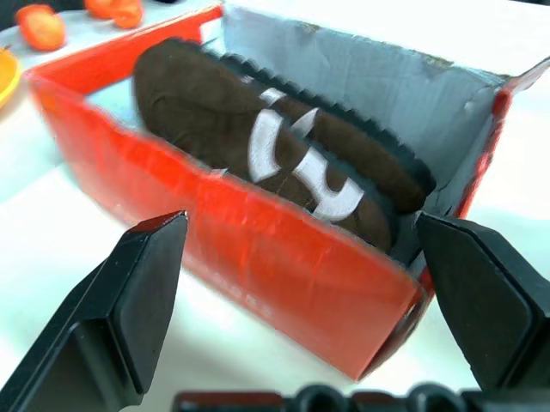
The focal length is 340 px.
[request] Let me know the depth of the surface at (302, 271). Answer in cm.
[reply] 11.5 centimetres
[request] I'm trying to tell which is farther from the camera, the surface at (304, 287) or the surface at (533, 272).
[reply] the surface at (304, 287)
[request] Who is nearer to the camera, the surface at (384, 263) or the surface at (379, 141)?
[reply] the surface at (384, 263)
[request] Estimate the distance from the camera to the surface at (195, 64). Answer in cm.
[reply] 16.8 centimetres
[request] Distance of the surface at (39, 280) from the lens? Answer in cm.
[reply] 16.1 centimetres
